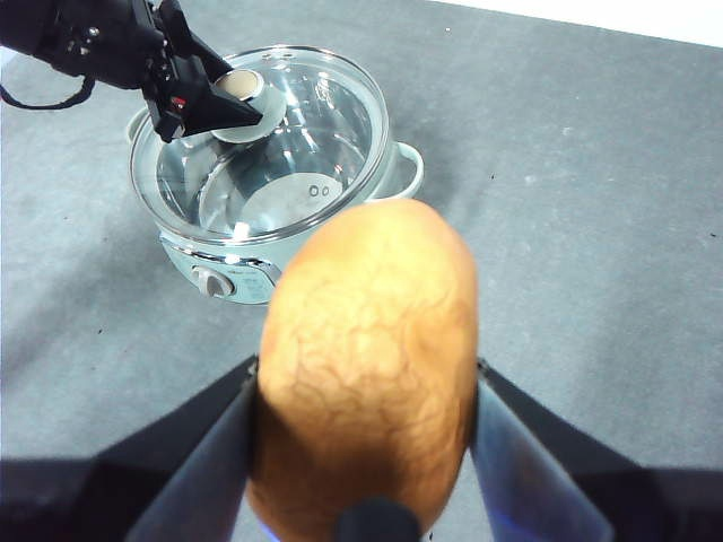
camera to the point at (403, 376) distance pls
About 10 cm.
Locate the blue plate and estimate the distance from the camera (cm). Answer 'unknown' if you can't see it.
unknown
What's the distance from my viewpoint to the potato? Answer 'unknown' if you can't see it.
Looks like 9 cm.
